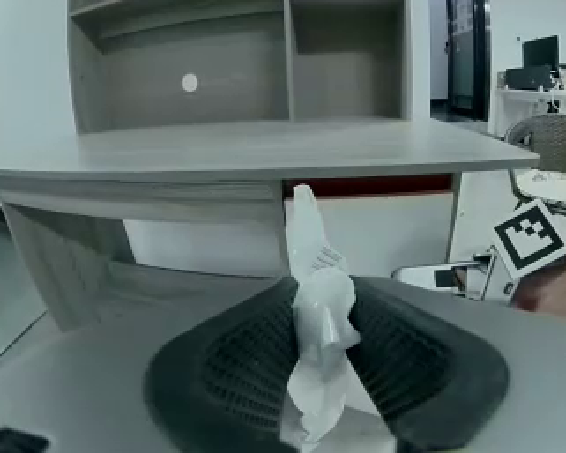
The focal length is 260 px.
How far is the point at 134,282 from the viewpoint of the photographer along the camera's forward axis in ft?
2.594

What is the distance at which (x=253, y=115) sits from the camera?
0.664 m

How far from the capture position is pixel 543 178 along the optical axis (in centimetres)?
84.0

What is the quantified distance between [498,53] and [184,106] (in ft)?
13.068

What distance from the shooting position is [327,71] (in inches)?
22.68

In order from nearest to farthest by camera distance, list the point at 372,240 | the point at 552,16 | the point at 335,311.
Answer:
the point at 335,311 → the point at 372,240 → the point at 552,16

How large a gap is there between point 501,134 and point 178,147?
401.7cm

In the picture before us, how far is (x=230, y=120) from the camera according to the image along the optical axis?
2.244 ft

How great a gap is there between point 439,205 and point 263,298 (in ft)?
0.869

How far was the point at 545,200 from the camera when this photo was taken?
2.161 ft

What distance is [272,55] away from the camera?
580mm

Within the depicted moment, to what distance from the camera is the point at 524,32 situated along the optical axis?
202.5 cm

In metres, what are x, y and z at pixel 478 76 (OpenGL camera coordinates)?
(2.689, 1.925, -2.607)

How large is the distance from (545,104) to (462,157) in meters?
3.502

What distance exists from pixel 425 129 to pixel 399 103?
186 millimetres

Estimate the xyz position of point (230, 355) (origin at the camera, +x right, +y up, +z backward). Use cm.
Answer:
(-1.6, -3.9, -8.2)

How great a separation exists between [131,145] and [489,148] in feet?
1.856

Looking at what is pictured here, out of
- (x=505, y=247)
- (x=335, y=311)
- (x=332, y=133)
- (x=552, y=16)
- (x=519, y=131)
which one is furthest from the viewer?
(x=552, y=16)

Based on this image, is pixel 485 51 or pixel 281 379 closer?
pixel 281 379

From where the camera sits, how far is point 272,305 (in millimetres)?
103

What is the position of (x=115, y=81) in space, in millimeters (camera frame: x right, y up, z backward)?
(-535, 402, -682)

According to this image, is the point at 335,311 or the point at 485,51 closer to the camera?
the point at 335,311
